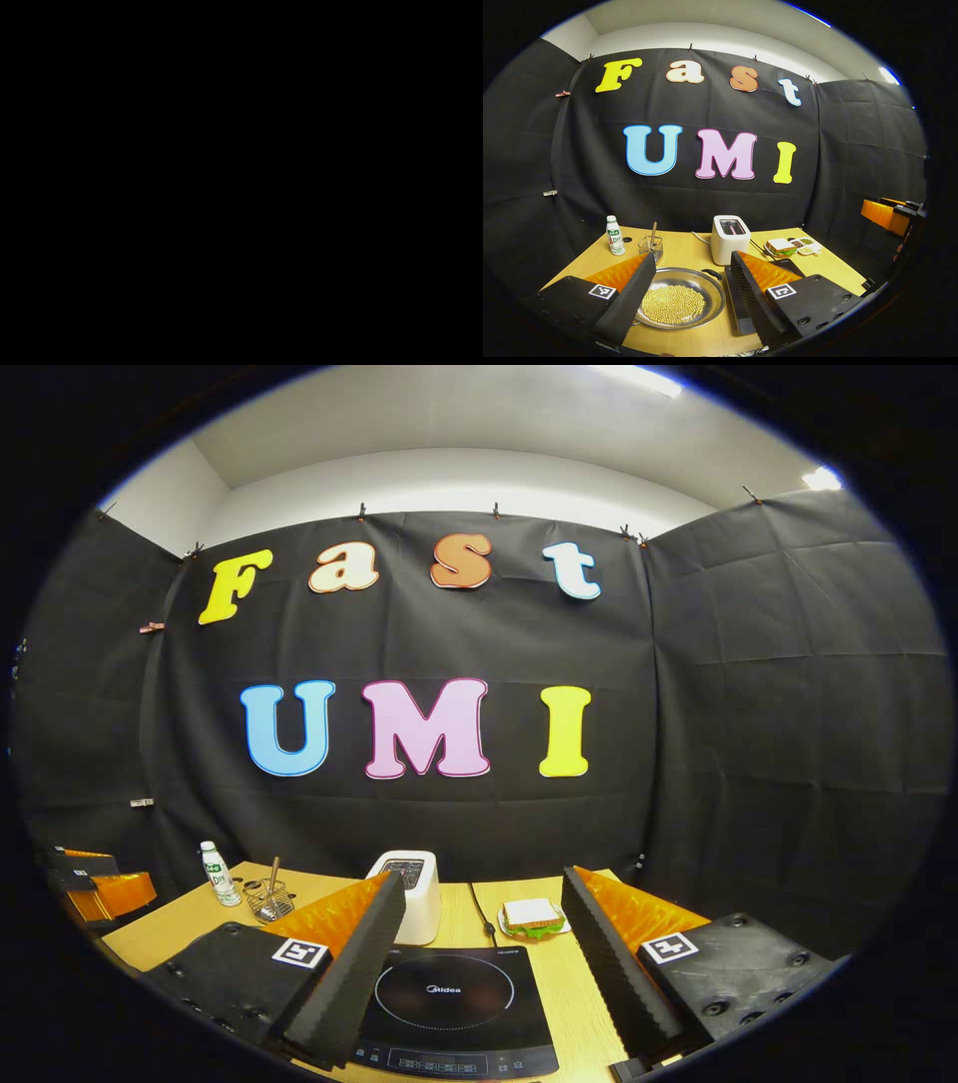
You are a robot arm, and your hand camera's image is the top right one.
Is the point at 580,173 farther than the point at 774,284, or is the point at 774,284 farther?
the point at 580,173

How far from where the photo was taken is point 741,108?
0.90 m

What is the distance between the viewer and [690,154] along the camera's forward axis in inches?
33.67

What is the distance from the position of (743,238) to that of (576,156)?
1.05 m

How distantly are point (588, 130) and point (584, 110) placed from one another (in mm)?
183

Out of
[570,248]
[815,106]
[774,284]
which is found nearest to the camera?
[774,284]

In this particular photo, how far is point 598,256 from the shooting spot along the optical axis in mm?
432

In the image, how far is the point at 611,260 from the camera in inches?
17.19

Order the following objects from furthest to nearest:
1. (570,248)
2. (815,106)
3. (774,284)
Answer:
(815,106), (570,248), (774,284)

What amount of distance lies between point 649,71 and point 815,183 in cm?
144.8

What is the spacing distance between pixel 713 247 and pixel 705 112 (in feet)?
2.65

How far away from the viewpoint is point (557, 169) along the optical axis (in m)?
0.60

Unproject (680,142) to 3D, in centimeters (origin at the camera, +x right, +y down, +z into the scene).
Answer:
(-21.3, -22.8, 83.8)

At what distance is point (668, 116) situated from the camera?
80.7 cm

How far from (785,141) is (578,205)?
1.41 m

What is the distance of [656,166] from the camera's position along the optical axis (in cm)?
81.1

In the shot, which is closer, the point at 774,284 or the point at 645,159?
the point at 774,284

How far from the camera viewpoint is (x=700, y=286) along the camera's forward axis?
0.38 meters

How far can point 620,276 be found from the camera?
7.9 centimetres

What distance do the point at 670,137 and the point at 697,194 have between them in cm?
39.2

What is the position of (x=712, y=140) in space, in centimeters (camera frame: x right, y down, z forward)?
(-3.9, -24.3, 87.4)

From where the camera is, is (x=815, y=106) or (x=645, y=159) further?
(x=815, y=106)

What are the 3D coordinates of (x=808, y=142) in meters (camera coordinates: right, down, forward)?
(0.634, -0.285, 0.984)
